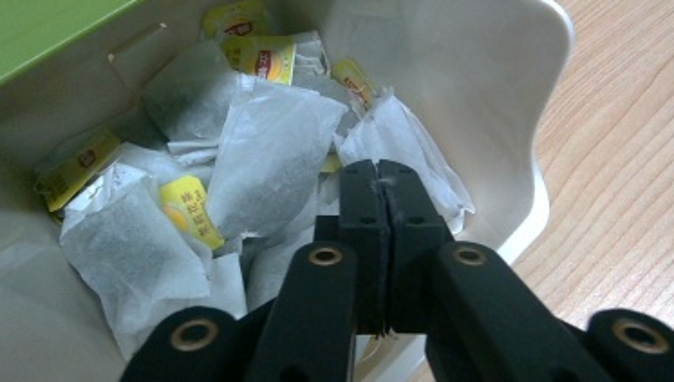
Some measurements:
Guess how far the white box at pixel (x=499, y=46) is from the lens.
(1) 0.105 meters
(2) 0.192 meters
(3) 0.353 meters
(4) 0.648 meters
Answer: (1)
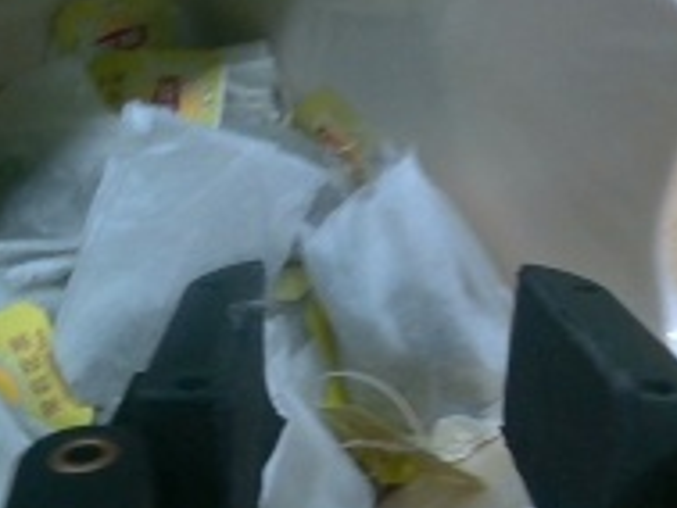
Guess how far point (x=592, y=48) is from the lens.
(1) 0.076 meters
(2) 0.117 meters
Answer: (2)
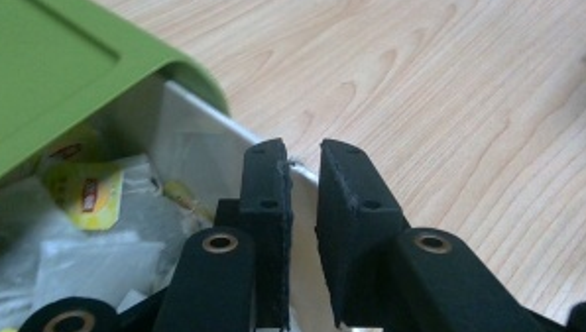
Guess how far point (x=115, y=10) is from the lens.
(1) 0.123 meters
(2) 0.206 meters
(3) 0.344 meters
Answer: (3)
